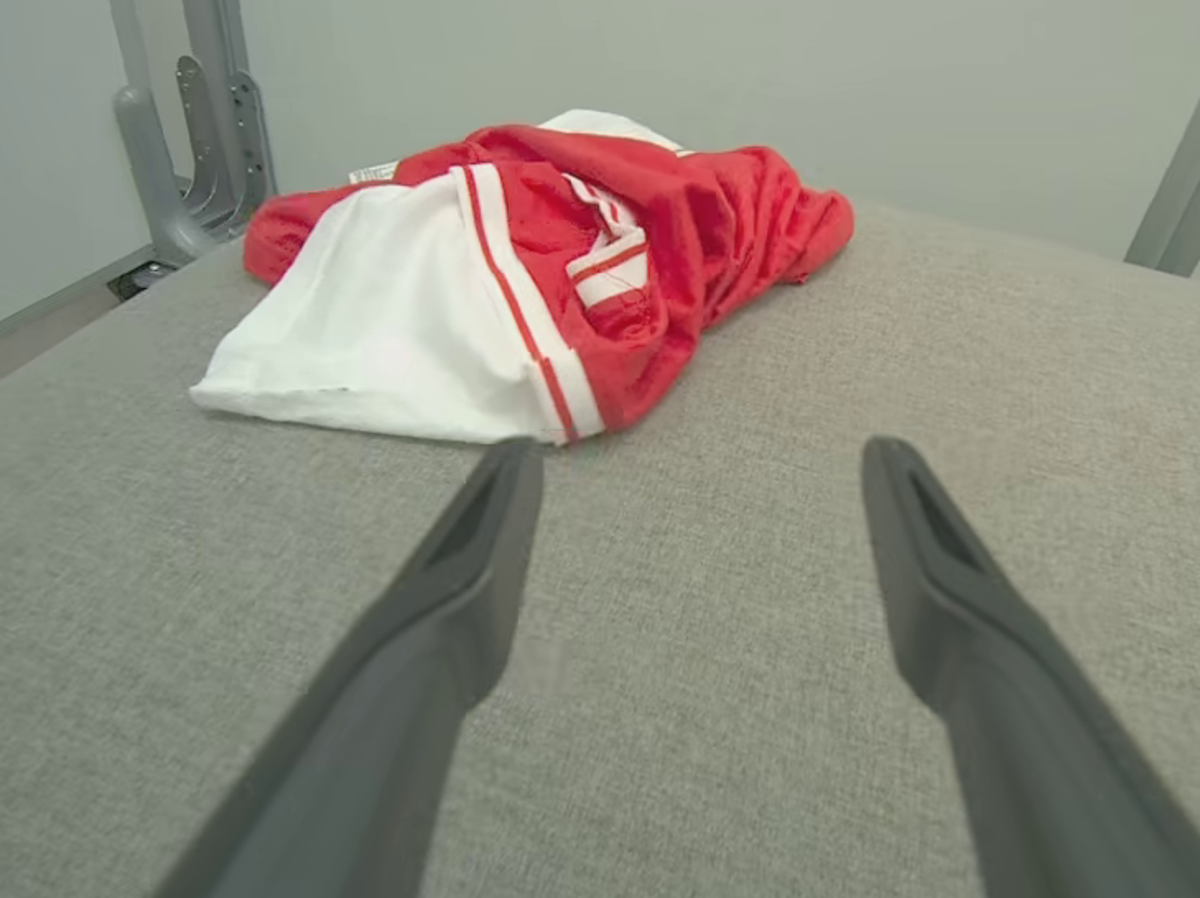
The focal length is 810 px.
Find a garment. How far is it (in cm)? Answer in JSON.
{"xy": [504, 285], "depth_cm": 28.5}
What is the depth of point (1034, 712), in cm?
7.2
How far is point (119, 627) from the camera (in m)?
0.20
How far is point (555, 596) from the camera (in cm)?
21.8
